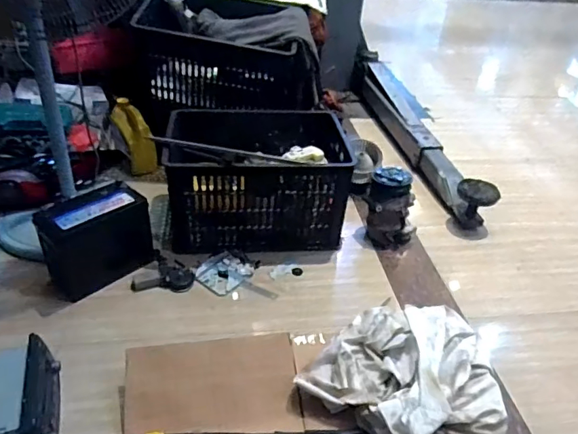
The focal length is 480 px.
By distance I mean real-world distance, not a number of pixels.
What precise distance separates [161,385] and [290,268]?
49.6 cm

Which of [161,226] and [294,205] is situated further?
[161,226]

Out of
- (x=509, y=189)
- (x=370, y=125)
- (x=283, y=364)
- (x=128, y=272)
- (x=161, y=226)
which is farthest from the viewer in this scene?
(x=370, y=125)

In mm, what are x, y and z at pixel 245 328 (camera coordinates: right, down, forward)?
(-103, 263, 1122)

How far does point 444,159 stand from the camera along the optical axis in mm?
1709

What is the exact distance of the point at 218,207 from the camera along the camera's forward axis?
1.290m

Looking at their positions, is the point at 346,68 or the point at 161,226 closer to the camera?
the point at 161,226

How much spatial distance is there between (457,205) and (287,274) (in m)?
0.625

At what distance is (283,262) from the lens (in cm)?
134.0

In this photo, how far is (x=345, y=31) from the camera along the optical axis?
226.1 centimetres

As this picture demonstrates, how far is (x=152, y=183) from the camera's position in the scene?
1.726m

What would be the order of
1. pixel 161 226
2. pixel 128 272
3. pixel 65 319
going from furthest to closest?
pixel 161 226, pixel 128 272, pixel 65 319

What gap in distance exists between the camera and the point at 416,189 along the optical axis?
1736 millimetres

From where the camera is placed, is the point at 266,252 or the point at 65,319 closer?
the point at 65,319

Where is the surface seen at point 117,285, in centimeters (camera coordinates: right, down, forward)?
(-44.3, 17.8, 123.0)

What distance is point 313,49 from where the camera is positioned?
5.072 ft

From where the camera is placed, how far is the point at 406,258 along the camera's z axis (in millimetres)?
1396

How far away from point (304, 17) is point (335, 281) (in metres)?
0.859

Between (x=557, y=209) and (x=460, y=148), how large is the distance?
493 millimetres

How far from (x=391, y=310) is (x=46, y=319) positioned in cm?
80.7

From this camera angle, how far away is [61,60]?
182.2cm

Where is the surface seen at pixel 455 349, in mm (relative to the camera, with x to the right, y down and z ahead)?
(344, 274, 984)

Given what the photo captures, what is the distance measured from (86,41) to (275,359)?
1.542 m
